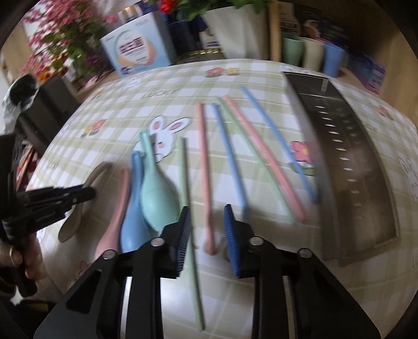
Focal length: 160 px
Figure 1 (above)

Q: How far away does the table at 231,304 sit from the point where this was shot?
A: I'd estimate 10.5 centimeters.
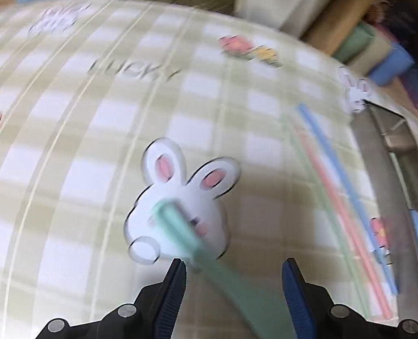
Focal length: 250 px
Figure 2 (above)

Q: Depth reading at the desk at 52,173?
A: It's 15.9 centimeters away.
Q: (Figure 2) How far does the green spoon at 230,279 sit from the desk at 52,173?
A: roughly 14.9 centimeters
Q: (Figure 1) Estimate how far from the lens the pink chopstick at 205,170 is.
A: About 18.2 centimeters.
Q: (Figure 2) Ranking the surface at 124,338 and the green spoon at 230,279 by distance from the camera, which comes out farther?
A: The green spoon at 230,279, by depth.
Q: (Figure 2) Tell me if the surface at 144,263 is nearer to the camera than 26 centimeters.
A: yes
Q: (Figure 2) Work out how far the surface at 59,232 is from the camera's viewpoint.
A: Maybe 14.1 centimeters.
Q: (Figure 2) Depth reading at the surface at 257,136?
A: 22.0 centimeters from the camera.
